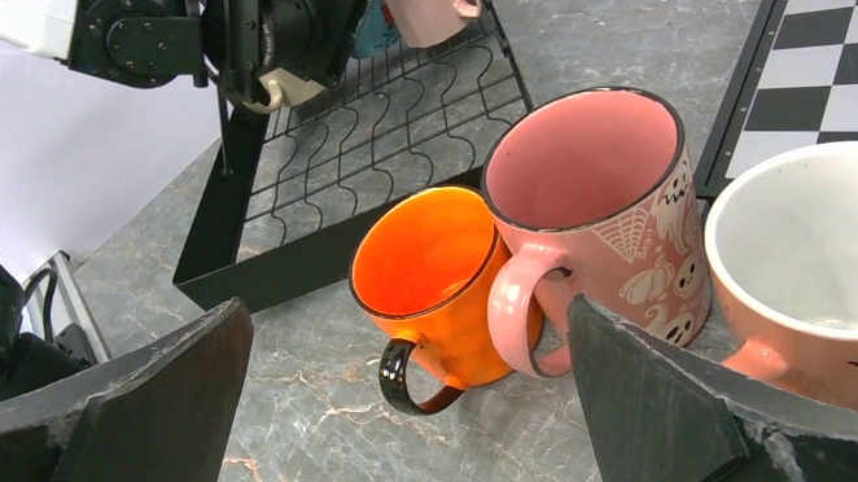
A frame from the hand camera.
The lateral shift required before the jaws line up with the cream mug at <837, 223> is 16.9 cm to the right.
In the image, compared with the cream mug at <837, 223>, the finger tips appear lower.
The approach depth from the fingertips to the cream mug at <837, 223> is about 6.5 cm.
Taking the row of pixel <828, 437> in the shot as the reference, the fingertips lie above it.
